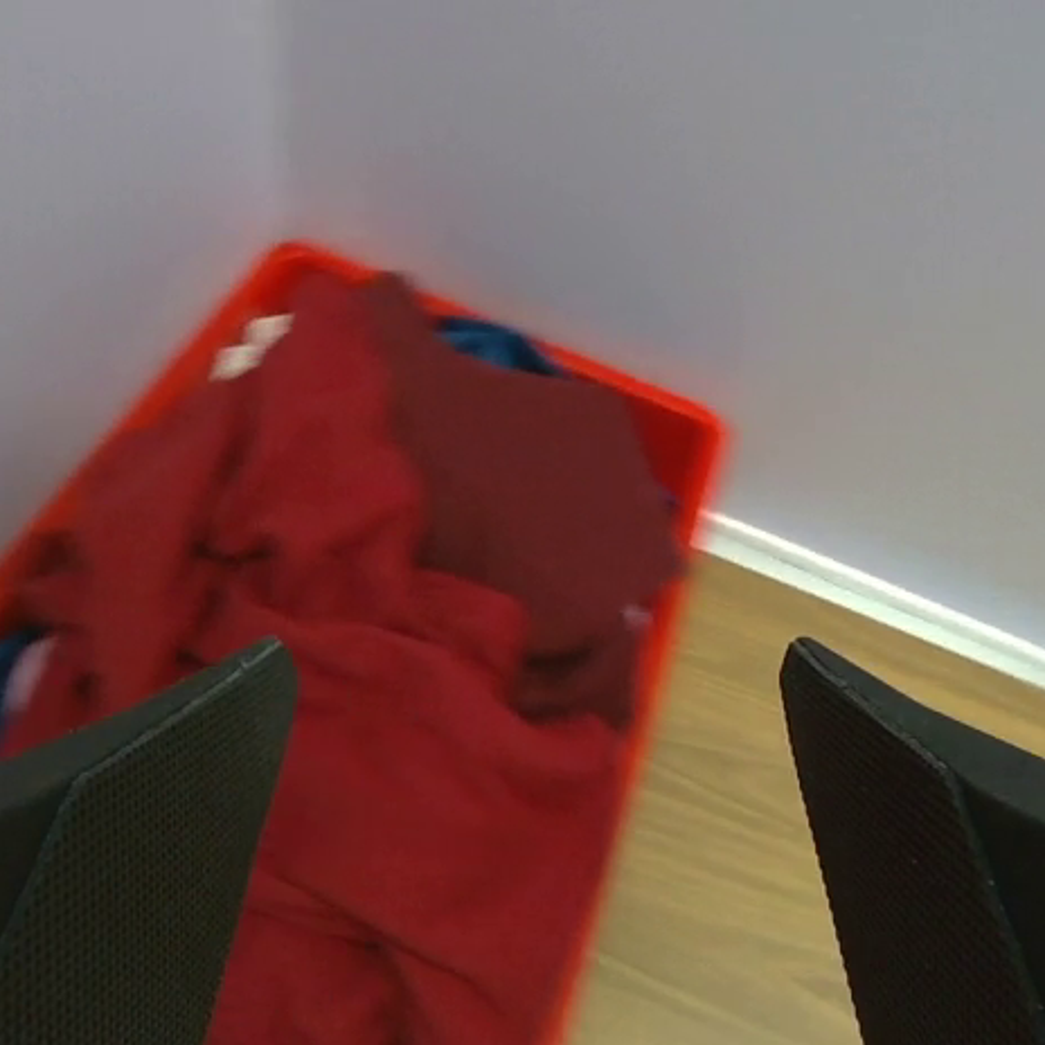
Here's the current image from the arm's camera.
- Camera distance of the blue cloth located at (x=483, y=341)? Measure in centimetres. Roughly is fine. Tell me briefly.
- 49 cm, roughly.
